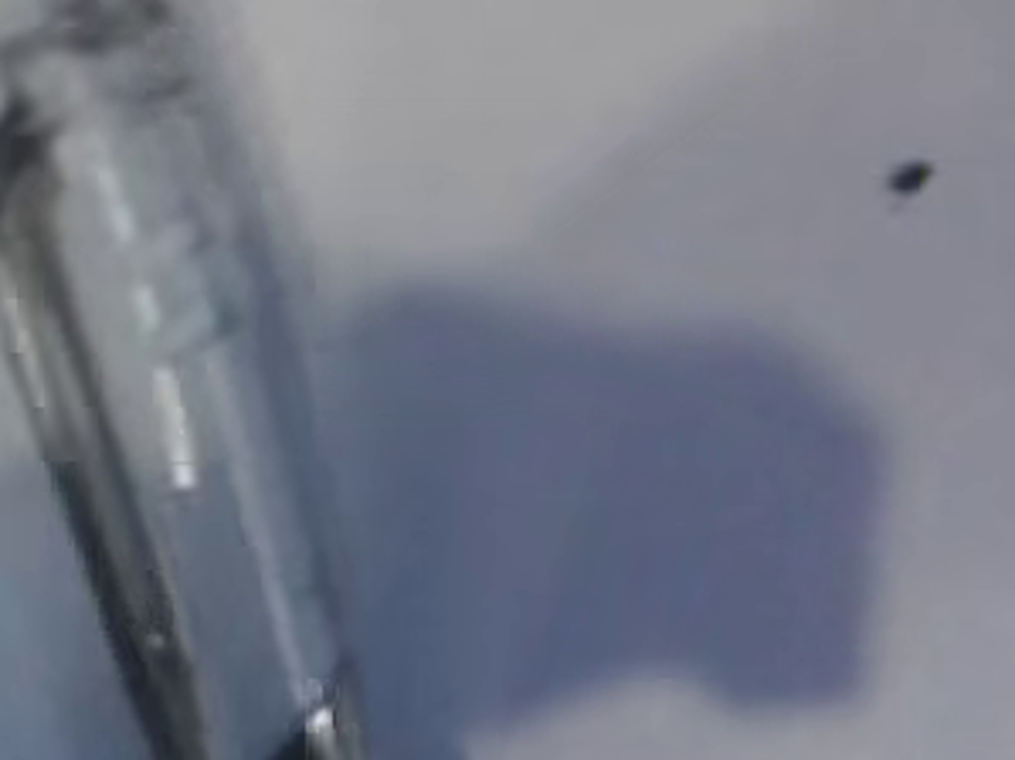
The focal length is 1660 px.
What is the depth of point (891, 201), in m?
0.11
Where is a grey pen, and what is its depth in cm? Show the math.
Location: (117, 232)
Opposite edges: (93, 580), (311, 514)
Span in pixels = √((311 - 93)² + (580 - 514)²) = 228 px
Real span ≈ 1.4 cm
Distance = focal length × real span / span in pixels = 1660 × 1.4 / 228 = 10.2 cm
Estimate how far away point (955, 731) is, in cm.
11.8
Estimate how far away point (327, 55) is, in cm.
10.0
